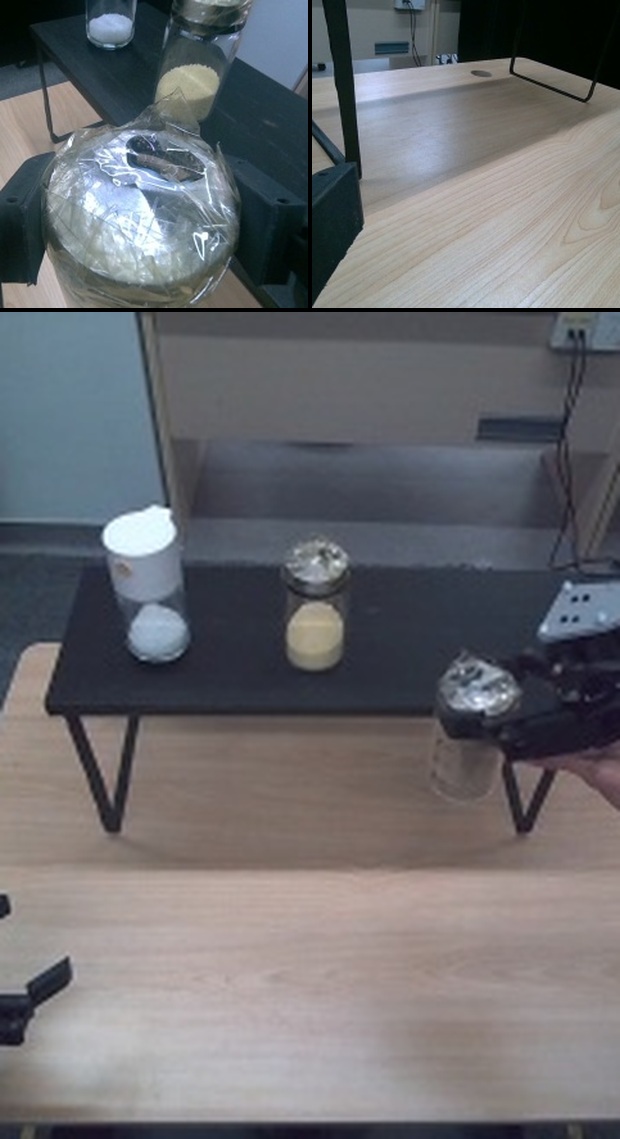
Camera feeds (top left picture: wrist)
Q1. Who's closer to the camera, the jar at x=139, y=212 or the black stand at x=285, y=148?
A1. That would be the jar.

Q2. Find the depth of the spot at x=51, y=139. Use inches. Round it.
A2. It's 23 inches away.

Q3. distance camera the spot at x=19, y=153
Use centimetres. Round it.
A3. Close to 53 centimetres.

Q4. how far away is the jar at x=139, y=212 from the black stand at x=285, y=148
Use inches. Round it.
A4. Around 10 inches.

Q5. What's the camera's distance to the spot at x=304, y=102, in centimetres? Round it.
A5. Somewhere near 34 centimetres.

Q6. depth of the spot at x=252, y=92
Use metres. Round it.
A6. Somewhere near 0.34 metres.

